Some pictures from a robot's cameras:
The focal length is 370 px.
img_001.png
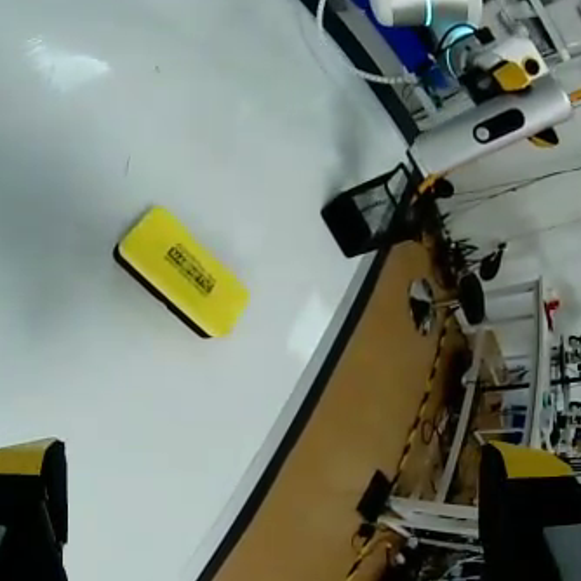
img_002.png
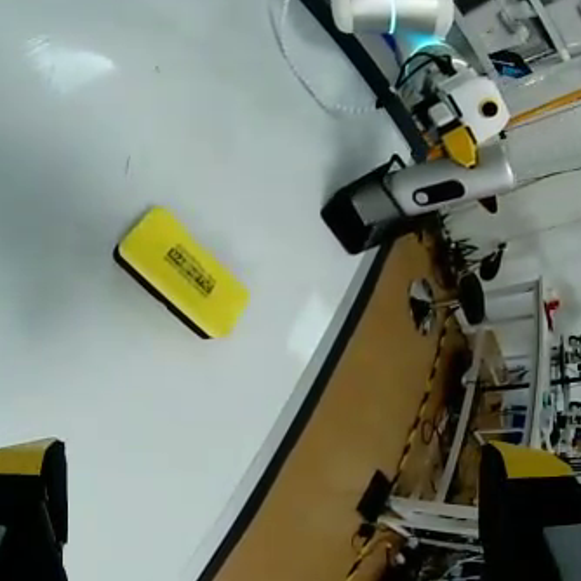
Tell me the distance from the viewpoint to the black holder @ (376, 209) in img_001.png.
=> Looks like 0.395 meters.
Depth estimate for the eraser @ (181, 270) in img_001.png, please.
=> Depth: 0.271 meters.
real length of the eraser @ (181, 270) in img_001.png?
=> Roughly 0.113 meters.
